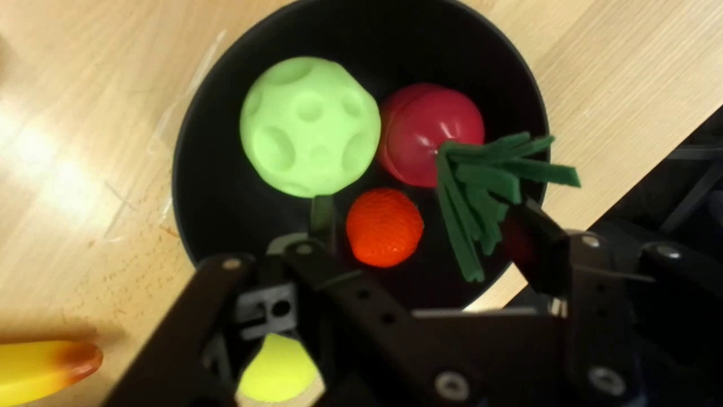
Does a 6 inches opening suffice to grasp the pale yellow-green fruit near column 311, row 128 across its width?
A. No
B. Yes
B
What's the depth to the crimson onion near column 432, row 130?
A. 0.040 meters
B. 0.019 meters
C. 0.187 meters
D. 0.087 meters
C
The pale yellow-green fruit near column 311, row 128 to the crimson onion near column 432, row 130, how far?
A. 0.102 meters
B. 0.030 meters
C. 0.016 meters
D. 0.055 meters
D
